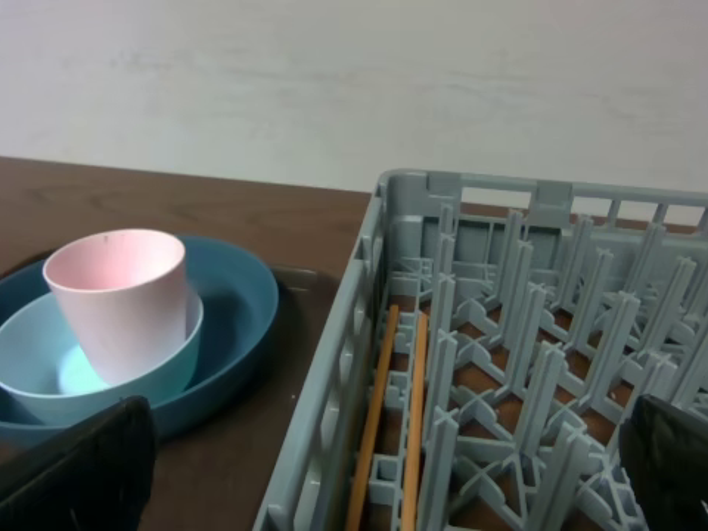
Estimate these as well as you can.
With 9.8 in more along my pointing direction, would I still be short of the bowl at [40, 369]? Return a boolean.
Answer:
False
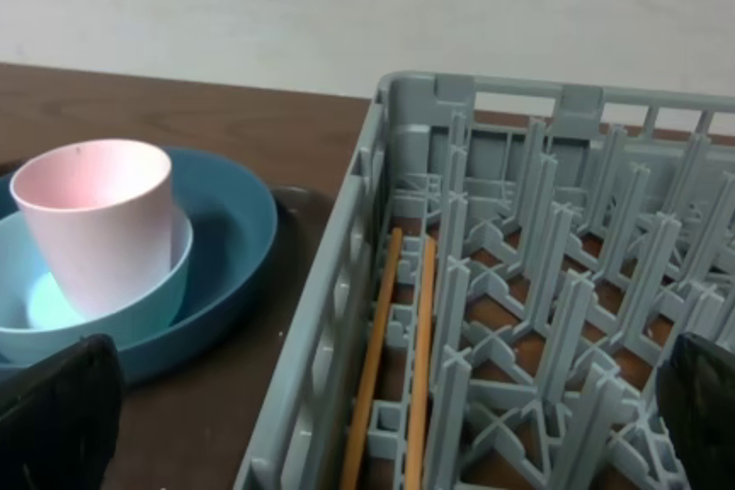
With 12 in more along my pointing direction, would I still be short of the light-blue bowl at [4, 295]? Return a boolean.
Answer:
False
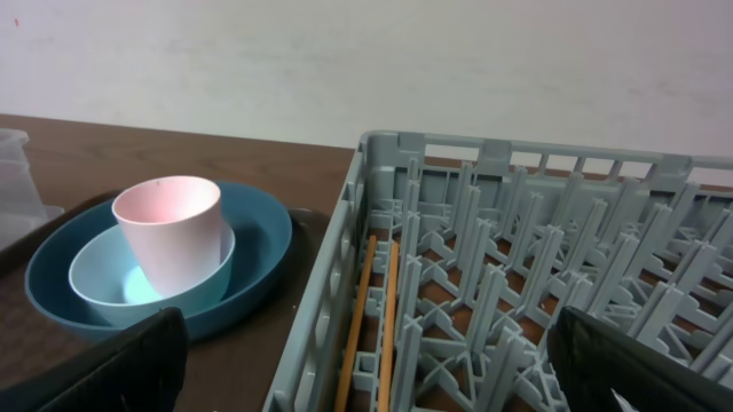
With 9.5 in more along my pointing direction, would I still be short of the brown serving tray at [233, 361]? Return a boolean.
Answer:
False
